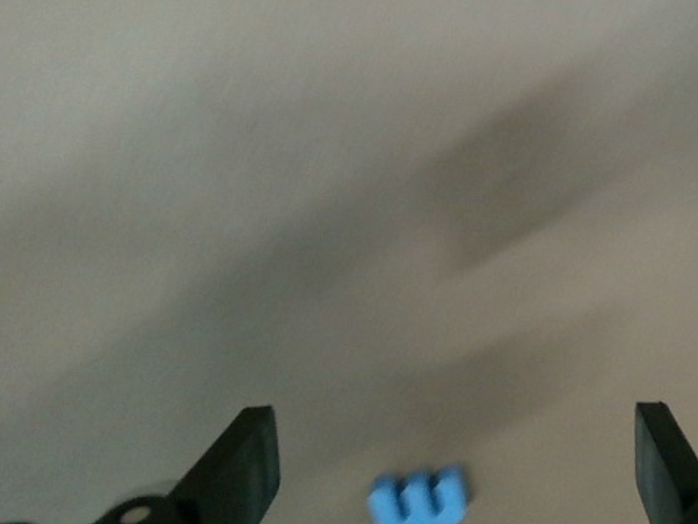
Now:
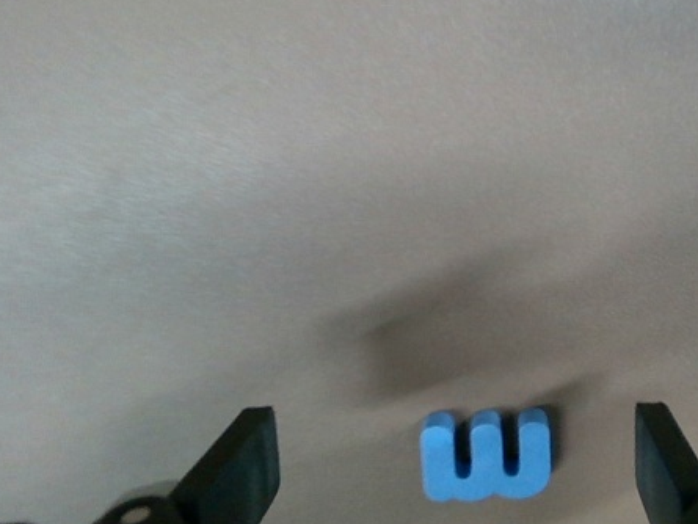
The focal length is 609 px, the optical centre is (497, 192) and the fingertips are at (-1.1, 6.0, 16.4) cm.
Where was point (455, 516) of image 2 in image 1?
out of view
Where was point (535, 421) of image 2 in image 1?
[452, 478]
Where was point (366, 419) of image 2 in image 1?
[328, 479]
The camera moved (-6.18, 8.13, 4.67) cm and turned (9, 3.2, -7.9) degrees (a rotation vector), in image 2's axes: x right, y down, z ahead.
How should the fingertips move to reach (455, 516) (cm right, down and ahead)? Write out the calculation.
Same point in image 1: out of view, so can't triangulate
Depth ≈ 18.4 cm
Right of the camera = (x - centre x) * depth / focal length = (455 - 497) * 18.4 / 609 = -1.3 cm
Down from the camera = (y - centre y) * depth / focal length = (516 - 192) * 18.4 / 609 = 9.8 cm
From the fingertips = (right, down, depth) - fingertips = (-1.3, 9.8, 18.4) - (-1.1, 6.0, 16.4) = (-0.2, 3.8, 2.0) cm
If I closed now, would that point be between the fingertips? no
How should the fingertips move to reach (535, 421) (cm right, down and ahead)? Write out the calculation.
Same point in image 1: (452, 478)
Lens distortion: small
Corrected for the turn = (452, 478) rotated by (-9, -3.2, 7.9) degrees = (362, 595)
Disparity in y = 595 - 421 = 174 px
Pixels from centre = 595 - 192 = 403 px
Depth = (focal length * move down - pixels from centre * move ahead) / disparity = (609 * 8.13 - 403 * 4.67) / 174 = (4951.17 - 1882.01) / 174 = 3069.16 / 174 = 17.6 cm
Right of the camera = (x - centre x) * depth / focal length = (535 - 497) * 17.6 / 609 = 1.1 cm
Down from the camera = (y - centre y) * depth / focal length = (421 - 192) * 17.6 / 609 = 6.6 cm
From the fingertips = (right, down, depth) - fingertips = (1.1, 6.6, 17.6) - (-1.1, 6.0, 16.4) = (2.2, 0.6, 1.2) cm
If I closed now, would that point be between the fingertips? maybe
